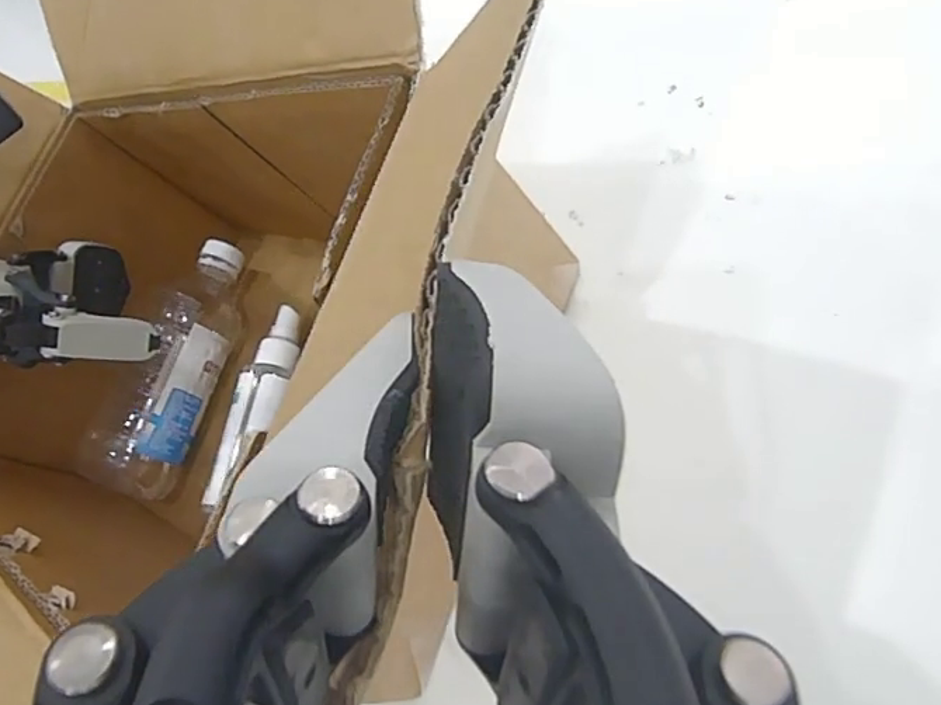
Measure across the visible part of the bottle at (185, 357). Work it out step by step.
Physical size ~ 17.1 cm
Edges: (119, 489), (239, 251)
Apparent size = sqrt((239 - 119)**2 + (489 - 251)**2) = 267 px
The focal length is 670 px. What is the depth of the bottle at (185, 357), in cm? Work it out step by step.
Distance from the camera = focal length * physical size / apparent size = 670 * 17.1 / 267 = 42.9 cm
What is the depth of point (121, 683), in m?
0.065
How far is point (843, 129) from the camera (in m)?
0.274
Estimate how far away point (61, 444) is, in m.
0.436
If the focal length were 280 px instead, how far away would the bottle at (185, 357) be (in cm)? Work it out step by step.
Distance from the camera = focal length * physical size / apparent size = 280 * 17.1 / 267 = 17.9 cm
